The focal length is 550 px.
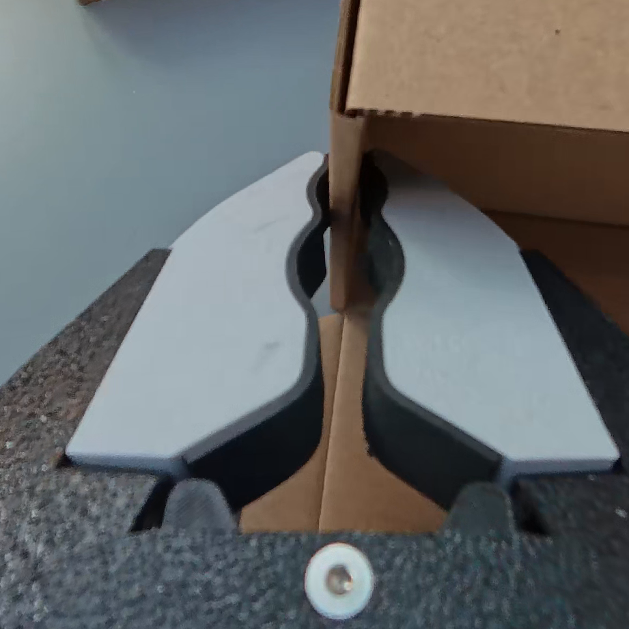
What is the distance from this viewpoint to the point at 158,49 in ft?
0.682

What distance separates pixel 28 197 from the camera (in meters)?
0.190

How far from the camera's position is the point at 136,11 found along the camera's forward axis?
214mm

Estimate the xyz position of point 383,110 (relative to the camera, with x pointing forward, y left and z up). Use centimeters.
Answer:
(7.5, -1.0, 3.0)

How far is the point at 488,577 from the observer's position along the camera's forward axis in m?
0.054

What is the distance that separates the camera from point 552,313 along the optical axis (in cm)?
8.1

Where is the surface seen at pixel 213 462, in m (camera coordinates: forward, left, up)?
(0.069, 0.011, -0.016)

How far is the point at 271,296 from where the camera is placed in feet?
0.282

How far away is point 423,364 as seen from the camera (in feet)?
0.249

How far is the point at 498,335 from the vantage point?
79 mm

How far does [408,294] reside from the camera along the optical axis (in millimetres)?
85
